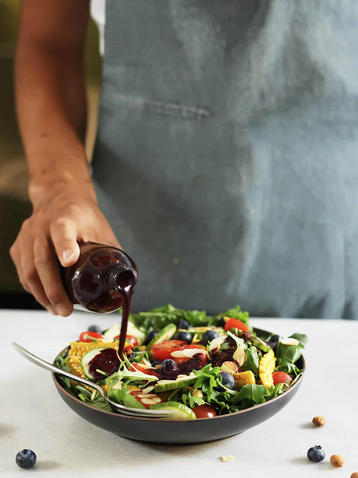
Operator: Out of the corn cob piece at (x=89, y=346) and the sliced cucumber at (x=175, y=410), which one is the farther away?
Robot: the corn cob piece
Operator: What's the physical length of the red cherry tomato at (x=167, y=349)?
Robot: 35mm
